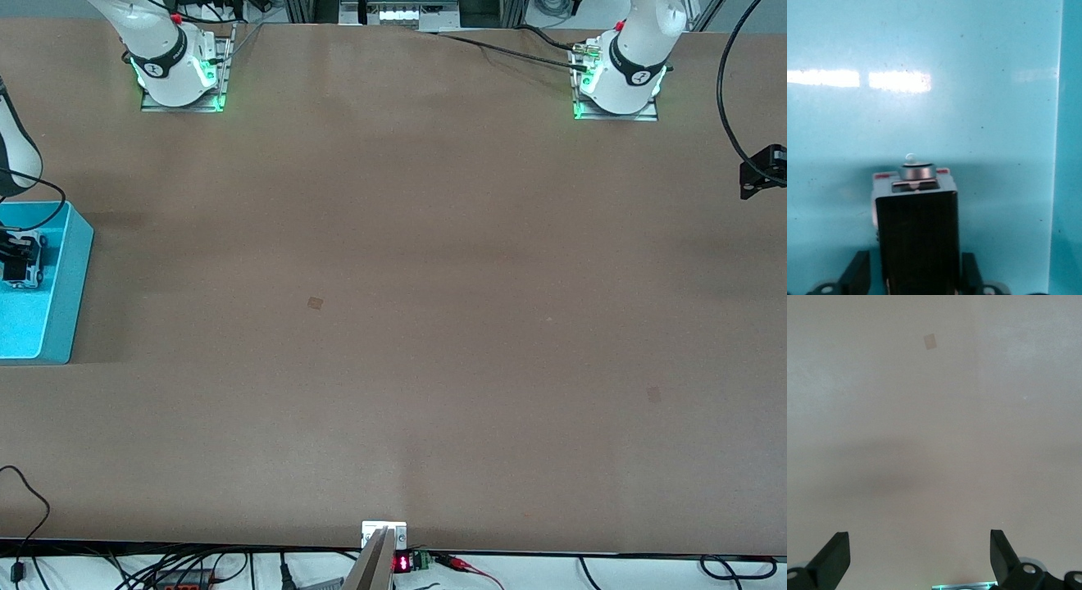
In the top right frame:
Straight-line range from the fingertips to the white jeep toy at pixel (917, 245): 2.7 cm.
